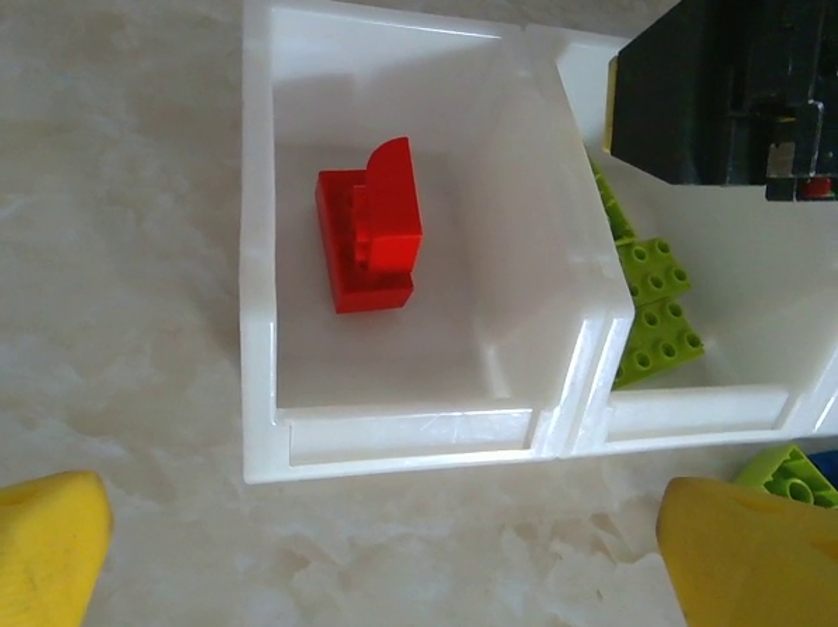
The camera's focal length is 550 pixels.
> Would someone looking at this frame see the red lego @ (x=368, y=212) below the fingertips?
no
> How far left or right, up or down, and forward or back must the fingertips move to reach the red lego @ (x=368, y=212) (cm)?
0.6cm left, 0.8cm up and 14.1cm forward
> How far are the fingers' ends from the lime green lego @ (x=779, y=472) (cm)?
24.7cm
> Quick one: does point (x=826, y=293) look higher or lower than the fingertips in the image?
higher
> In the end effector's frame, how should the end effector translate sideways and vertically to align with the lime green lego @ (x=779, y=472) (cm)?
18.3cm right and 10.9cm down
